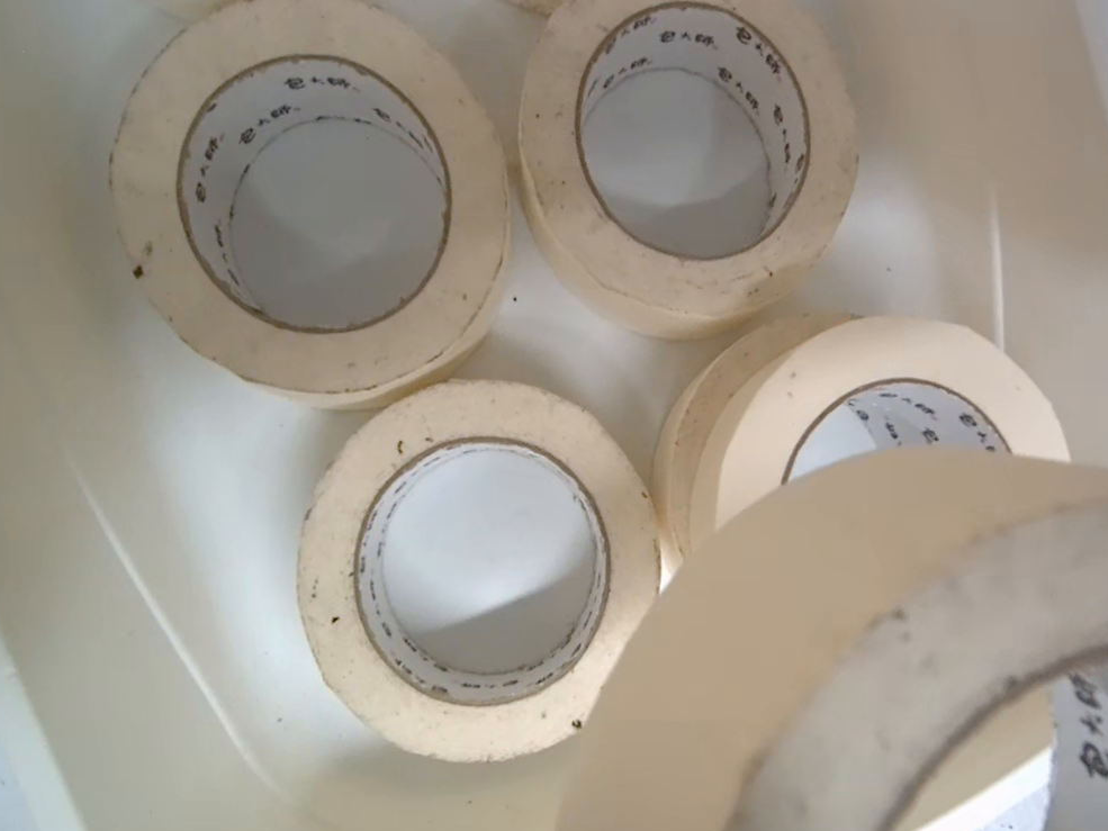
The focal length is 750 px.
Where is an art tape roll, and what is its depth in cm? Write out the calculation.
Location: (686, 9)
Endpoints: (549, 22), (813, 265)
Span in pixels = √((813 - 549)² + (265 - 22)²) = 359 px
Actual span ≈ 11.4 cm
Distance = focal length × actual span / span in pixels = 750 × 11.4 / 359 = 23.8 cm
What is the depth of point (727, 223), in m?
0.289
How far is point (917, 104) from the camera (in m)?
0.299
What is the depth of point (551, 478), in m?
0.278
